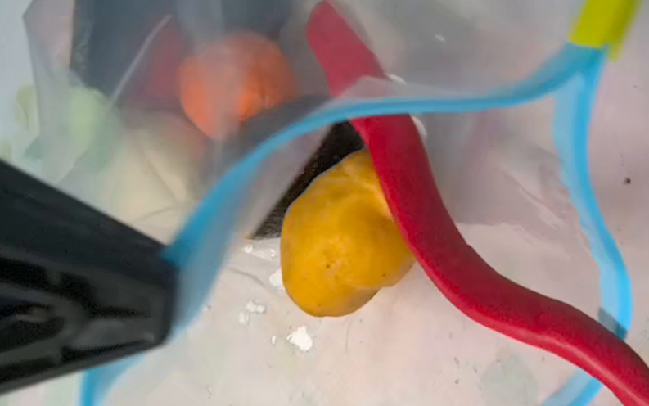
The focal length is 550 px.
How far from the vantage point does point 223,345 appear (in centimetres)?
35.7

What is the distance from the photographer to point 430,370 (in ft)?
0.96

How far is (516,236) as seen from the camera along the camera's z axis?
10.92 inches

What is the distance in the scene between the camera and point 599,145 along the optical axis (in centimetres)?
26.2

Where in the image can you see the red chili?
[439, 246]

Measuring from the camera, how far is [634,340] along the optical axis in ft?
0.80

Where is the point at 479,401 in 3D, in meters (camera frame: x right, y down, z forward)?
(0.083, 0.099, 0.277)

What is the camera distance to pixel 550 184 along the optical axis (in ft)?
0.89

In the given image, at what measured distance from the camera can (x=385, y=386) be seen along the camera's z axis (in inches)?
11.94

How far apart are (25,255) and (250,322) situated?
279 mm

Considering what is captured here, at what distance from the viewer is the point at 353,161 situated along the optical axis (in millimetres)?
229

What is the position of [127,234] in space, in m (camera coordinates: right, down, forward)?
(-0.027, 0.005, 0.087)
